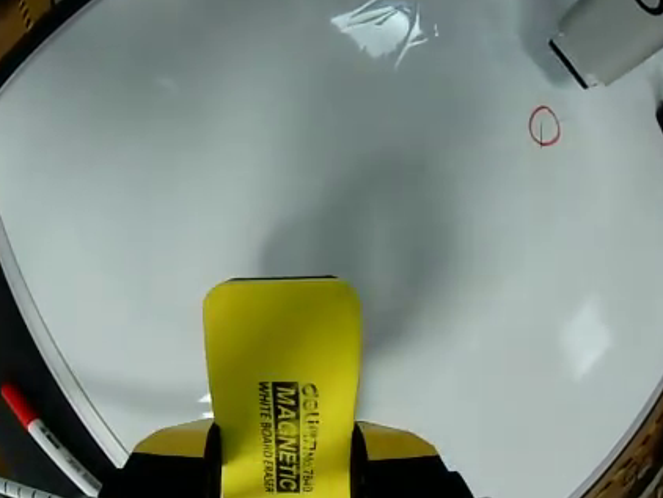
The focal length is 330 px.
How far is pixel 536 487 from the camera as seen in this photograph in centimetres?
16.0

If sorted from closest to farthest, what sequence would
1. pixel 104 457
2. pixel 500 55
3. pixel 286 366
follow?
pixel 286 366 → pixel 104 457 → pixel 500 55

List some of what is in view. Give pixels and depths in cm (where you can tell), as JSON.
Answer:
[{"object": "yellow eraser", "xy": [282, 401], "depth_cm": 8.9}, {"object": "probe", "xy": [630, 10]}, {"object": "marker", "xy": [35, 435], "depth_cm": 13.3}]

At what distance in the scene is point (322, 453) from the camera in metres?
0.089

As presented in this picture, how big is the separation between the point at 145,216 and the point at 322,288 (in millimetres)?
121

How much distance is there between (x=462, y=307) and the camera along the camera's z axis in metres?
0.165

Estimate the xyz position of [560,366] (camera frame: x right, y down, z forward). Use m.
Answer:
(0.152, 0.070, 0.168)

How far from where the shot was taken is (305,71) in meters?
0.170

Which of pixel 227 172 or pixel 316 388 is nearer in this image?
pixel 316 388

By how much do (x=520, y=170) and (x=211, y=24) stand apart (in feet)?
0.698

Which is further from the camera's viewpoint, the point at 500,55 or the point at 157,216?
the point at 500,55

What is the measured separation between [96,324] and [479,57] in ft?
0.961

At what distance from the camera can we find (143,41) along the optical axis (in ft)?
0.548

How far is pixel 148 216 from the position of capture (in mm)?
158

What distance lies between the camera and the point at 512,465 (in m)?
0.160

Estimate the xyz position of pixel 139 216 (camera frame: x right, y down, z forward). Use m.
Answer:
(-0.103, -0.020, 0.158)

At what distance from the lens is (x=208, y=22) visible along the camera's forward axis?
170 mm

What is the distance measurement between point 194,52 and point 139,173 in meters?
0.085
